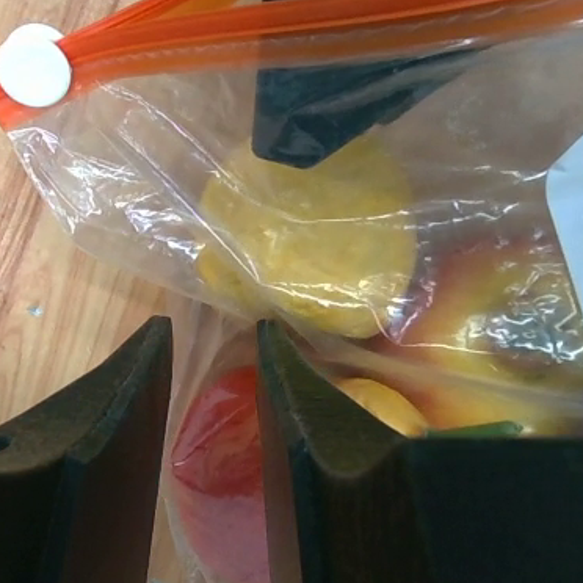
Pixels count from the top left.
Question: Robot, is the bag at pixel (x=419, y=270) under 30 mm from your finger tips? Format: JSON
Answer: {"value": false}

